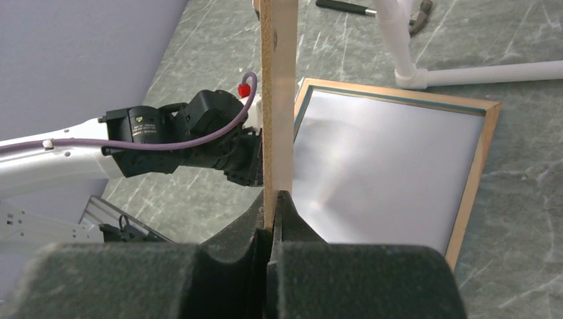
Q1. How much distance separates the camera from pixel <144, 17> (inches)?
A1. 32.6 inches

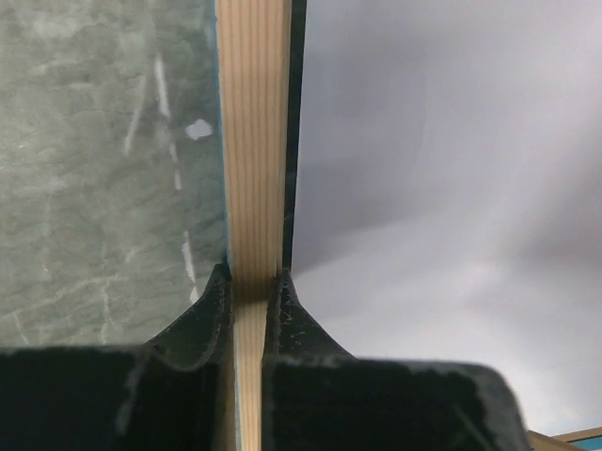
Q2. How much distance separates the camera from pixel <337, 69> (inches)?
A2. 4.6 inches

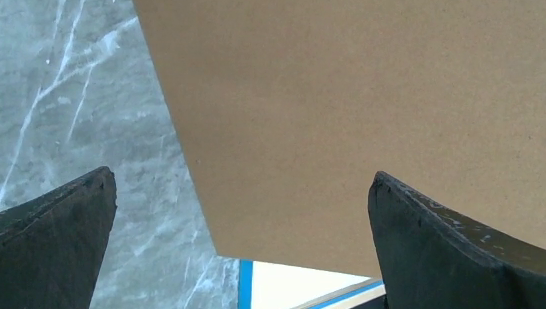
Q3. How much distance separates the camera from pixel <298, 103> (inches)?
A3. 11.5 inches

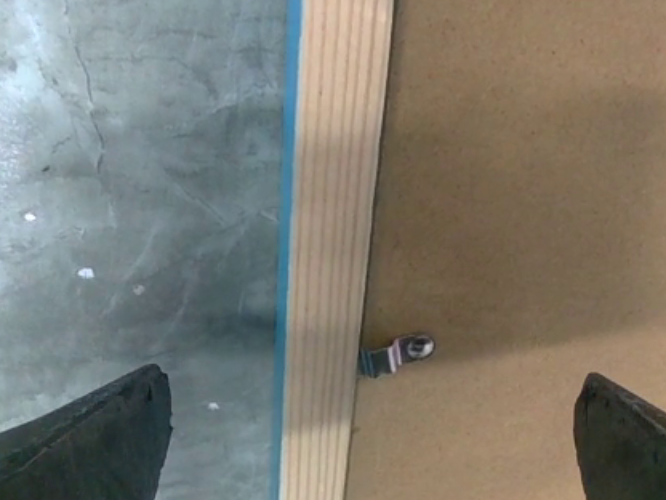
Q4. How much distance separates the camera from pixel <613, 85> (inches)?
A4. 5.6 inches

